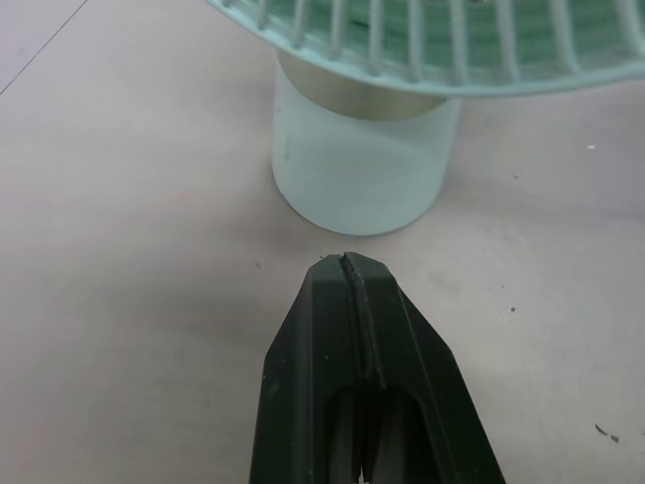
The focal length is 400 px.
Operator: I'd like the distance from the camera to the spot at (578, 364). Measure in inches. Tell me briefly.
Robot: 5.4 inches, roughly.
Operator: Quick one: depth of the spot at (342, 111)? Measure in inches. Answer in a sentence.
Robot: That's 4.9 inches.
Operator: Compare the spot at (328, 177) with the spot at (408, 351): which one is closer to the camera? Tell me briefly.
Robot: Should be the spot at (408, 351).
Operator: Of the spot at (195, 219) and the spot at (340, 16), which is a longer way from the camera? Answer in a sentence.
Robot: The spot at (195, 219) is farther.
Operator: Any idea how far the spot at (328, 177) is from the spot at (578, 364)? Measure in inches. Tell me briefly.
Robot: Straight line: 4.3 inches.
